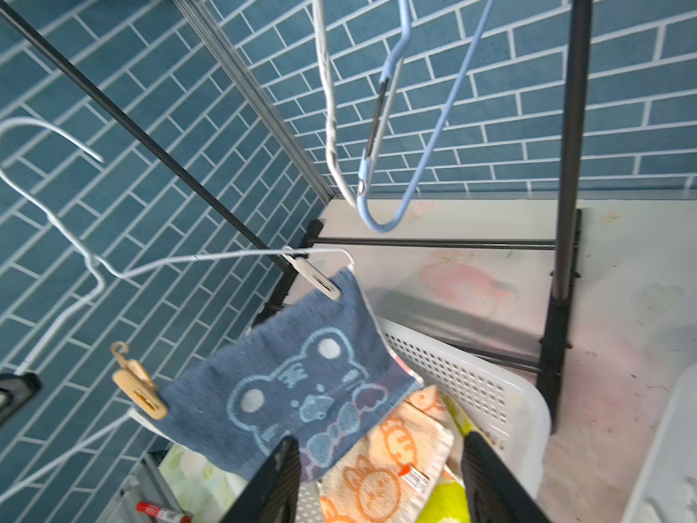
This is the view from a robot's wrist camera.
the blue towel at <293, 381> distance to camera = 34.7 cm
the spot at pixel <543, 426> or the spot at pixel <630, 59> farther away = the spot at pixel <630, 59>
depth to the spot at pixel <256, 223> = 79.4 cm
closest to lens, the spot at pixel <600, 229> or the spot at pixel <148, 89> = the spot at pixel <600, 229>
the spot at pixel <483, 264> range from camera = 50.0 cm
distance the blue towel at <293, 381> to the spot at pixel <403, 351> = 15.1 cm
the spot at pixel <403, 351> camera depth = 40.6 cm
